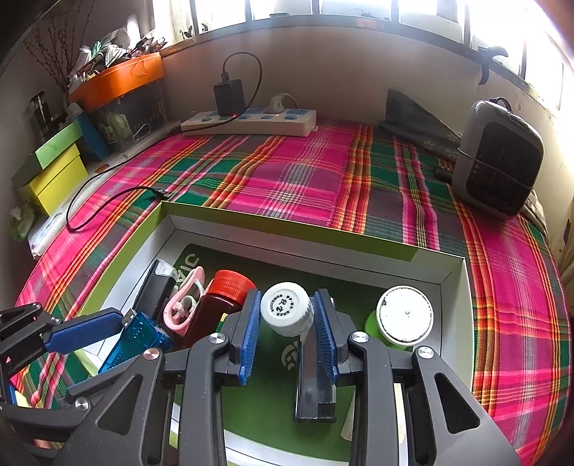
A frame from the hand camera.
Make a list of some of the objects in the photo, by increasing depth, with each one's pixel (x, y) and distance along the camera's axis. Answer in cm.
- green bottle white cap: [404, 315], 9.7 cm
- green bottle white cap: [286, 307], 11.1 cm
- pink scissors: [176, 317], 11.9 cm
- brown bottle red cap: [233, 285], 12.0 cm
- green box: [356, 269], 14.6 cm
- white power strip: [293, 122], 30.4 cm
- black power adapter: [229, 94], 31.5 cm

